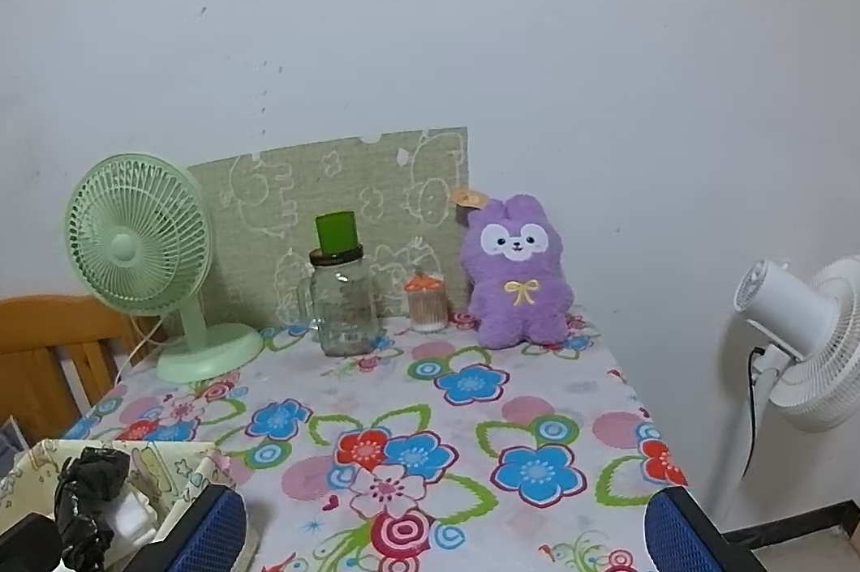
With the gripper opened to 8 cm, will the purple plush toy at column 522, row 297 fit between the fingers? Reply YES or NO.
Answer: NO
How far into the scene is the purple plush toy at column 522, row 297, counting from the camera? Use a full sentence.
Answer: In this image, the depth of the purple plush toy at column 522, row 297 is roughly 63.0 cm.
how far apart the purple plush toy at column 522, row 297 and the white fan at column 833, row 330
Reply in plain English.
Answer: Straight-line distance, the purple plush toy at column 522, row 297 to the white fan at column 833, row 330: 47.5 cm.
